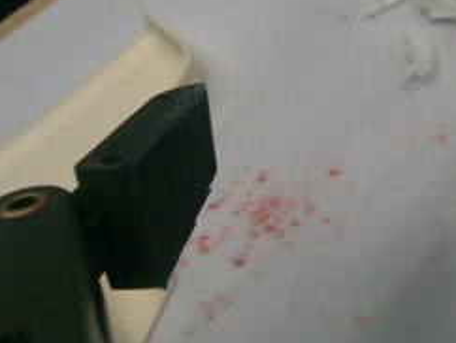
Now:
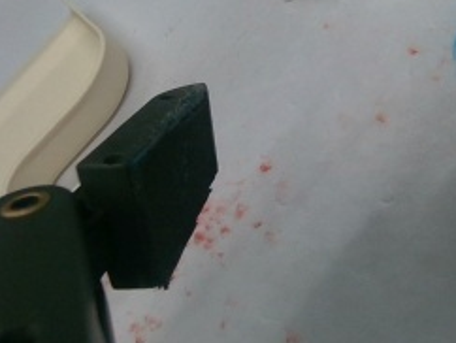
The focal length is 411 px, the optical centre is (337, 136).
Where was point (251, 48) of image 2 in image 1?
[320, 69]
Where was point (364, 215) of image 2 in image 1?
[427, 218]
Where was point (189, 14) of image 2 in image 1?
[260, 36]
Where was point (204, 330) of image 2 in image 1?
[275, 309]
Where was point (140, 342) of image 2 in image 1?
[211, 316]
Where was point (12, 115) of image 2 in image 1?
[84, 110]
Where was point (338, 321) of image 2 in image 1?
[403, 306]
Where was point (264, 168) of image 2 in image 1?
[333, 173]
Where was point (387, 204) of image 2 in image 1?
[448, 210]
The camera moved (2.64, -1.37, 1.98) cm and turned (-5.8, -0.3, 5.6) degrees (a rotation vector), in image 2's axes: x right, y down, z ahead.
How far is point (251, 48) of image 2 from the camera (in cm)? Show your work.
Match in image 1: (320, 69)
Lens distortion: small
Corrected for the turn = (320, 69) rotated by (5.8, 0.3, -5.6) degrees = (313, 27)
Parallax in x = 313 - 251 = 62 px
Pixels from centre = 313 - 337 = -24 px
Depth = (focal length * move right - pixels from centre * move ahead) / parallax = (411 * 2.64 - (-24) * 1.98) / 62 = (1085.04 - (-47.52)) / 62 = 1132.56 / 62 = 18.3 cm
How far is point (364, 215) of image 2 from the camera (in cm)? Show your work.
Match in image 1: (427, 218)
Lens distortion: small
Corrected for the turn = (427, 218) rotated by (5.8, 0.3, -5.6) degrees = (433, 166)
Parallax in x = 433 - 364 = 69 px
Pixels from centre = 433 - 337 = 96 px
Depth = (focal length * move right - pixels from centre * move ahead) / parallax = (411 * 2.64 - 96 * 1.98) / 69 = (1085.04 - 190.08) / 69 = 894.96 / 69 = 13.0 cm
